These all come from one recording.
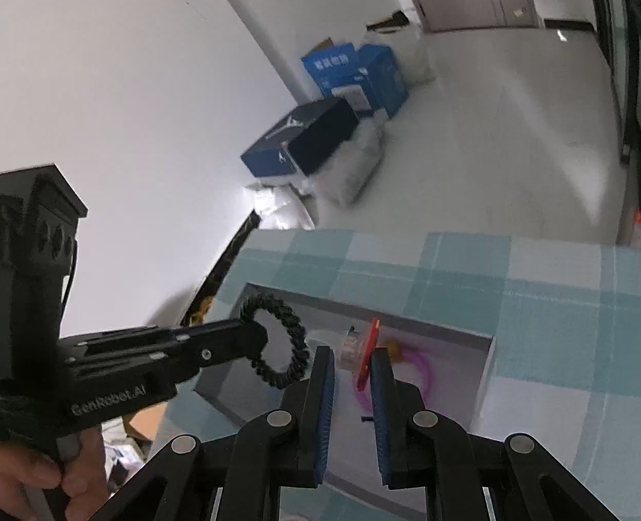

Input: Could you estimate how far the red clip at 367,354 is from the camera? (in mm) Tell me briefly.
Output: 116mm from the camera.
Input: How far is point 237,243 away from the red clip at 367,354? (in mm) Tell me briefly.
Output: Best guess: 1036mm.
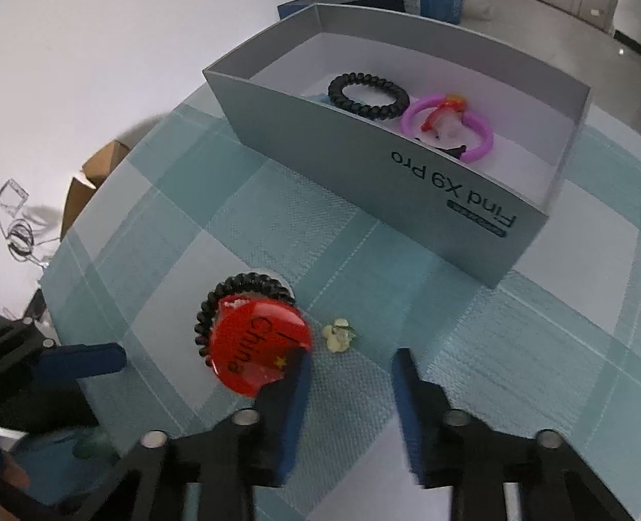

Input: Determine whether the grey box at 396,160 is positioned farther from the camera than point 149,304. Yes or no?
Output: no
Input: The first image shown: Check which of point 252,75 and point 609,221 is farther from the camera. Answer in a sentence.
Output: That's point 252,75.
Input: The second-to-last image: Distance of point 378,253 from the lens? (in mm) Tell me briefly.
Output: Roughly 270mm from the viewpoint.
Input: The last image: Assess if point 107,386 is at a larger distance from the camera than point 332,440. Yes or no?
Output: yes
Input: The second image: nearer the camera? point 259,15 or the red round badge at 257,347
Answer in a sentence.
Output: That's the red round badge at 257,347.
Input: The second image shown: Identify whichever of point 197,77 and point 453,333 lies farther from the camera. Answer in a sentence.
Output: That's point 197,77.
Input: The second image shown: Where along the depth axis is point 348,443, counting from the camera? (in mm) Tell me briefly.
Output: Somewhere near 113mm.
